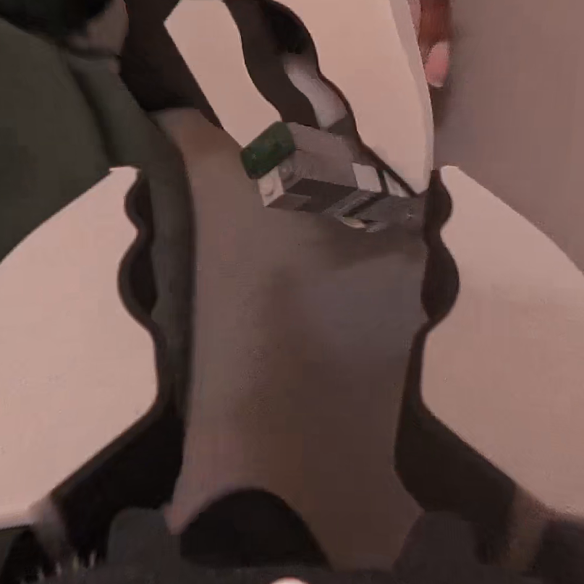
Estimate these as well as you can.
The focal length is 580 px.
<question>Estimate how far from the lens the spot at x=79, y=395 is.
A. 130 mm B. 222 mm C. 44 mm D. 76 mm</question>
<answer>D.</answer>
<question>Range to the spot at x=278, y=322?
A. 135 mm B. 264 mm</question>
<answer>B.</answer>
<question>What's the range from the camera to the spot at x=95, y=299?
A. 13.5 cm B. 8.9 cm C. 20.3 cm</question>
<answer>B.</answer>
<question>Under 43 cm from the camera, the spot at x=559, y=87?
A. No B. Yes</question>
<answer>B.</answer>
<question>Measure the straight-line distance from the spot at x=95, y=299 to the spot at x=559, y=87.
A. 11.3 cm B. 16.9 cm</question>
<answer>B.</answer>
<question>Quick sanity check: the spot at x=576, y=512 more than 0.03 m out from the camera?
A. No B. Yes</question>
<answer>B.</answer>
